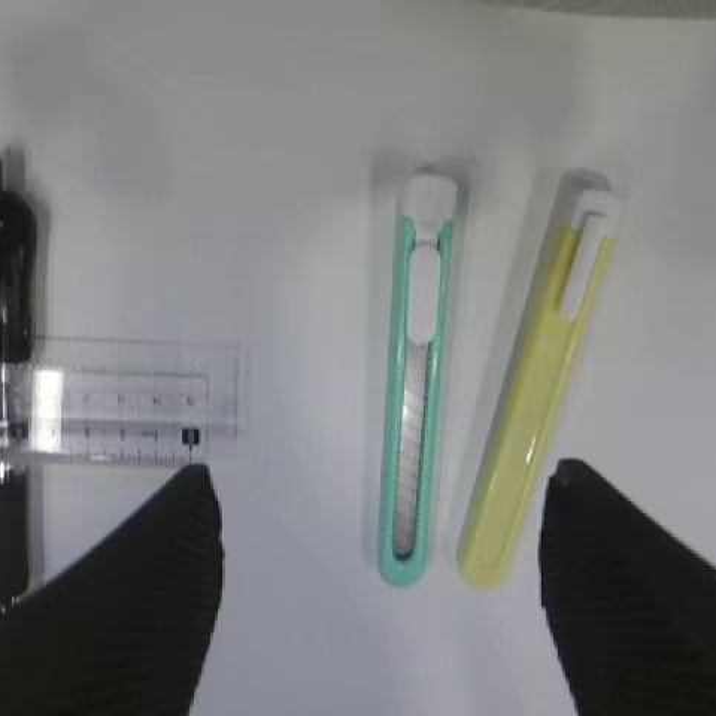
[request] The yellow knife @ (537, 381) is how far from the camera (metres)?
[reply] 0.220 metres.
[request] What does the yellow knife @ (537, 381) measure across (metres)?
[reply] 0.016 metres.
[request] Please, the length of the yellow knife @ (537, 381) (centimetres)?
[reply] 12.8 centimetres.
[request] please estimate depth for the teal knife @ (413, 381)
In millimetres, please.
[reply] 225 millimetres.
